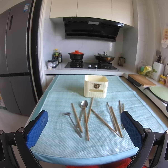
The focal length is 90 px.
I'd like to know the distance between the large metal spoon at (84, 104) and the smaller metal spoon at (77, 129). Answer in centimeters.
17.9 centimeters
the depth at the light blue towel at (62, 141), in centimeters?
28.7 centimeters
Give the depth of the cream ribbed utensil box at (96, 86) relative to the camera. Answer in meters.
0.567 meters
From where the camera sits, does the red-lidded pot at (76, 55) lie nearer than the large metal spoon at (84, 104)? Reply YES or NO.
NO
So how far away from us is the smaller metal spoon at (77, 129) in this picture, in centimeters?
35.2 centimeters
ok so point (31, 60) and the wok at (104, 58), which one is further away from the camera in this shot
the wok at (104, 58)
